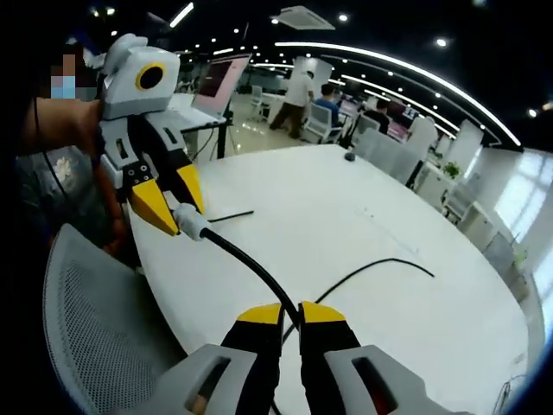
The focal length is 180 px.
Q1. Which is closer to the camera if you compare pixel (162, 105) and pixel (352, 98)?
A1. pixel (162, 105)

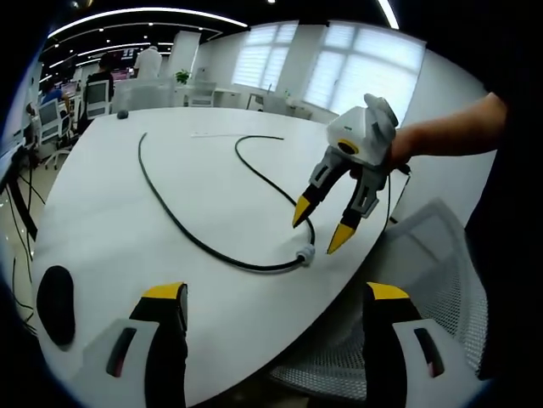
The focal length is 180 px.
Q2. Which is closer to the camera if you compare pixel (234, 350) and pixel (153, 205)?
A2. pixel (234, 350)

